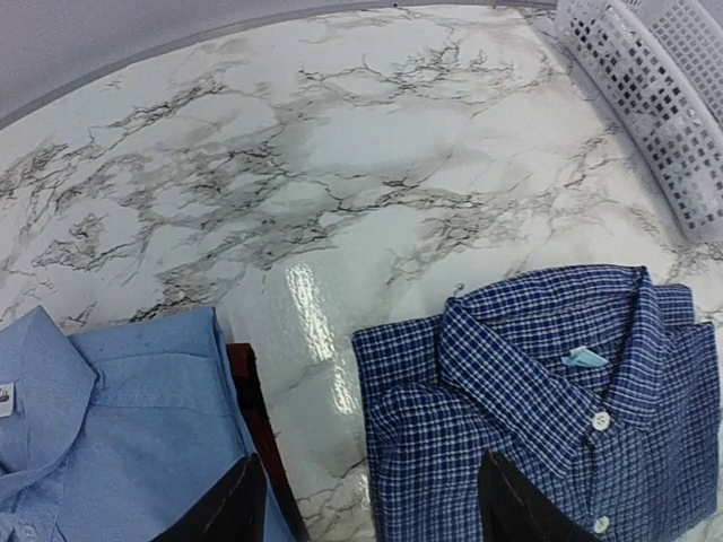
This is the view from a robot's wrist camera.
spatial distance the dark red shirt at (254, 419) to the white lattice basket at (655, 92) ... 39.8 centimeters
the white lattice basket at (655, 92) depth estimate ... 23.6 centimeters
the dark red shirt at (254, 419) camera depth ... 20.7 centimeters
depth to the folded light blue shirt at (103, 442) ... 13.3 centimeters
